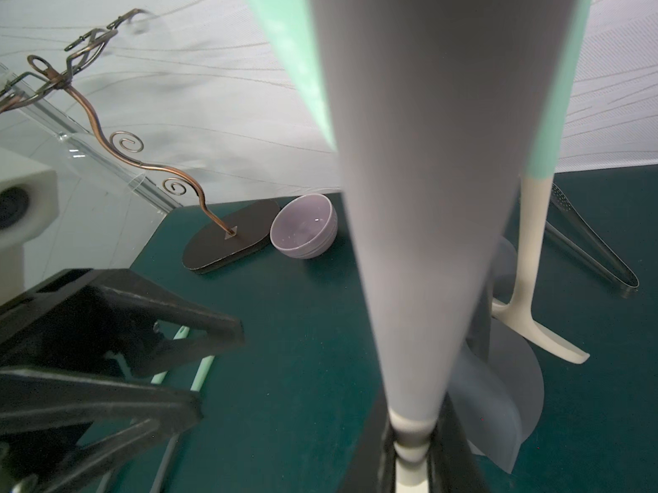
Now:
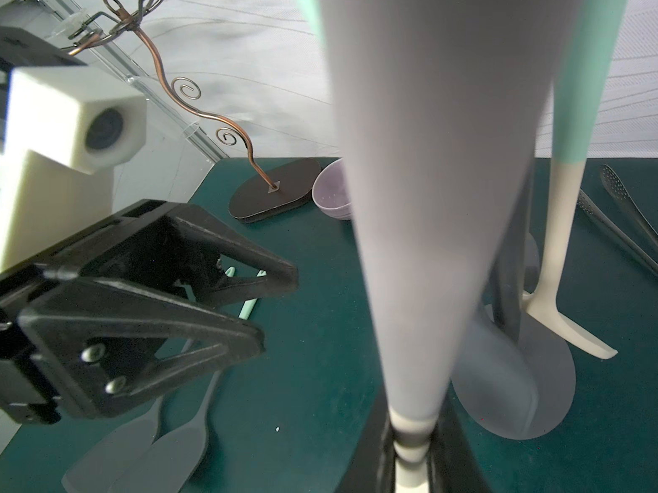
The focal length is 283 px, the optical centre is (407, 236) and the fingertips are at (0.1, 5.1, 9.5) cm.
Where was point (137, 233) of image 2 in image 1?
[53, 310]
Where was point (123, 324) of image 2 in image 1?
[29, 416]
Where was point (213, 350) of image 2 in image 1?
[143, 427]
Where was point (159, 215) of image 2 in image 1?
[81, 286]
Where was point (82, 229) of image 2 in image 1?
out of view
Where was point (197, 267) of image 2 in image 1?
[129, 336]
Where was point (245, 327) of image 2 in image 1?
[178, 396]
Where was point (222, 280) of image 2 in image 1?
[160, 345]
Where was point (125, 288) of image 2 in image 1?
[33, 375]
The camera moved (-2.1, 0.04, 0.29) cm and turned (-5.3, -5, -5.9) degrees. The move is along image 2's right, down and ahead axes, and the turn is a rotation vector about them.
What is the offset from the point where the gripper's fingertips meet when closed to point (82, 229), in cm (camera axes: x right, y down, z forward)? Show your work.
Same point in image 1: out of view, so can't triangulate
Estimated depth: about 14.2 cm
Right of the camera = (x - centre x) * depth / focal length = (82 - 407) * 14.2 / 283 = -16.3 cm
Down from the camera = (y - centre y) * depth / focal length = (229 - 236) * 14.2 / 283 = -0.4 cm
Offset = (right, down, depth) - fingertips = (-16.3, -0.4, 14.2) - (0.1, 5.1, 9.5) = (-16.4, -5.5, 4.7) cm
Is that point where the fingertips would close? no
